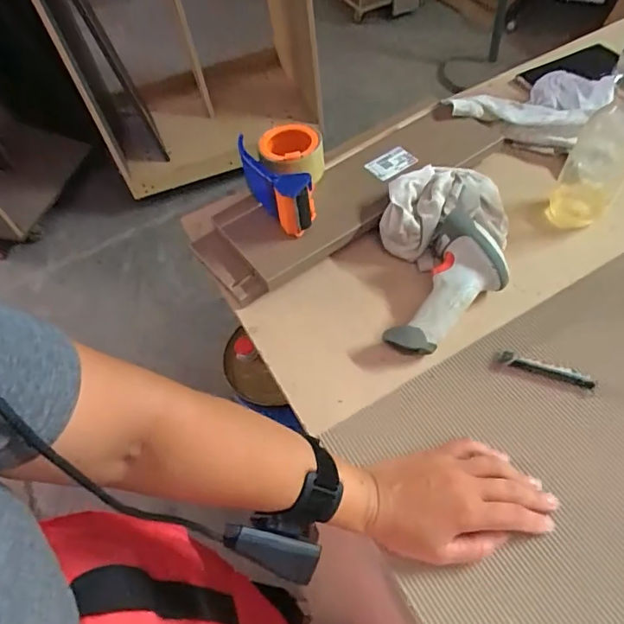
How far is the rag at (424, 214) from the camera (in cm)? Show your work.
Edges: (379, 222), (508, 222)
Real size ≈ 15.1 cm
Apparent size = 508 − 379 = 129 px
Focal length ≈ 490 px
Depth = focal length × real size / apparent size = 490 × 15.1 / 129 = 57.4 cm
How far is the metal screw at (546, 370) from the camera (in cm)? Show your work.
Edges: (497, 355), (595, 384)
Real size ≈ 9.9 cm
Apparent size = √((595 − 497)² + (384 − 355)²) = 102 px
Depth = focal length × real size / apparent size = 490 × 9.9 / 102 = 47.6 cm
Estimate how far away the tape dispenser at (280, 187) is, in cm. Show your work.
Edges: (290, 123), (290, 236)
Real size ≈ 13.6 cm
Apparent size = 236 − 123 = 113 px
Depth = focal length × real size / apparent size = 490 × 13.6 / 113 = 59.0 cm
